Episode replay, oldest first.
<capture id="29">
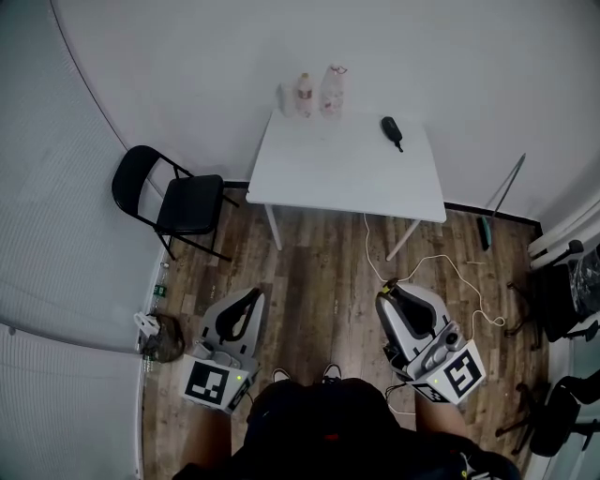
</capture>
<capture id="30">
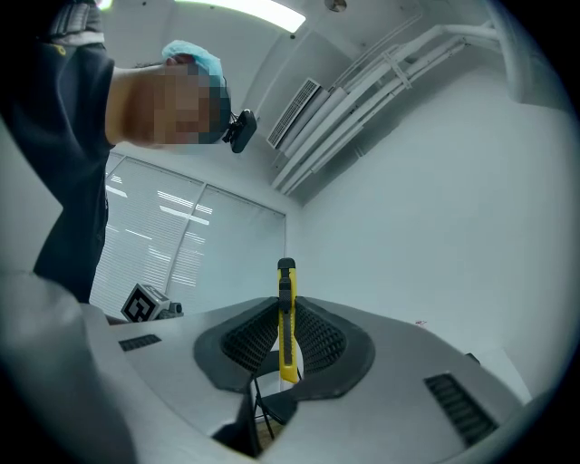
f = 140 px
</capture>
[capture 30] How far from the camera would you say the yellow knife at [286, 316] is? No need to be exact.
Estimated at 10 cm.
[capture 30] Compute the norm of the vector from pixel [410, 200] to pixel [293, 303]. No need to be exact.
About 123 cm apart.
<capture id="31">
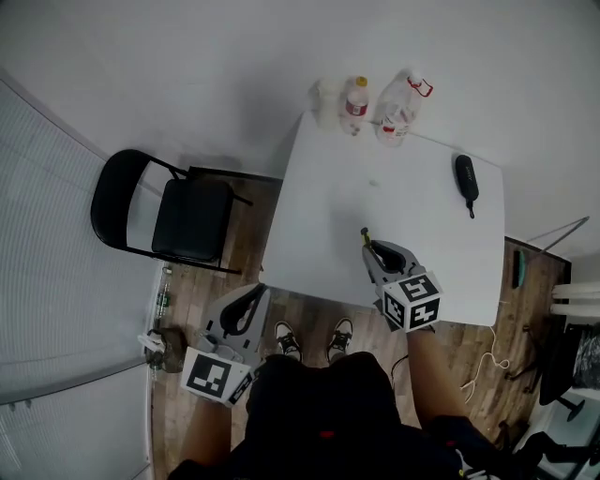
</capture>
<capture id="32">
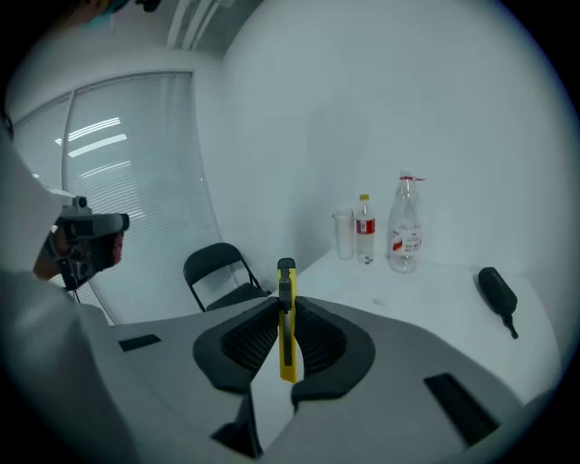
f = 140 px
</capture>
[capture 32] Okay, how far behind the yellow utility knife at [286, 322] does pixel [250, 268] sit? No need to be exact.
By about 106 cm.
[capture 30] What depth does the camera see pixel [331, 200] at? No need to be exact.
Somewhere near 164 cm.
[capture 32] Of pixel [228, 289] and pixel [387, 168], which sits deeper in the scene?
Pixel [228, 289] is further.
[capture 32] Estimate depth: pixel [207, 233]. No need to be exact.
The depth is 101 cm.
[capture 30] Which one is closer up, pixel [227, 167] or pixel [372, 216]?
Pretty sure it's pixel [372, 216].
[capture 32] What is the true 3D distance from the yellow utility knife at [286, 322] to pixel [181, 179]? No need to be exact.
Best guess: 117 cm.
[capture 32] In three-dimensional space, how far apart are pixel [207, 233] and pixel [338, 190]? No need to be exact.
Approximately 100 cm.
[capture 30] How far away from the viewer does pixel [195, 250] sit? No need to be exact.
About 110 cm from the camera.
